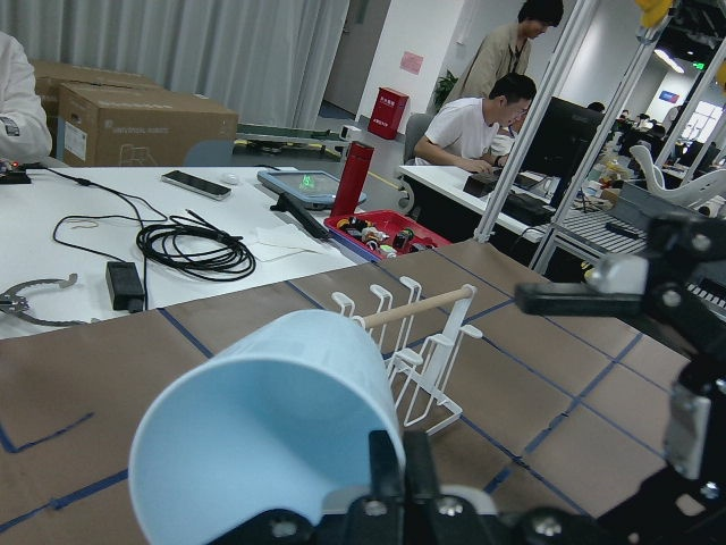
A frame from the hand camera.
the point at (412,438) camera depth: 15 cm
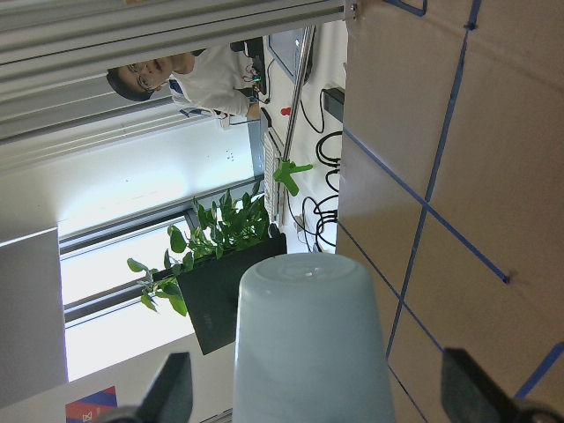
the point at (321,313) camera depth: 16 cm
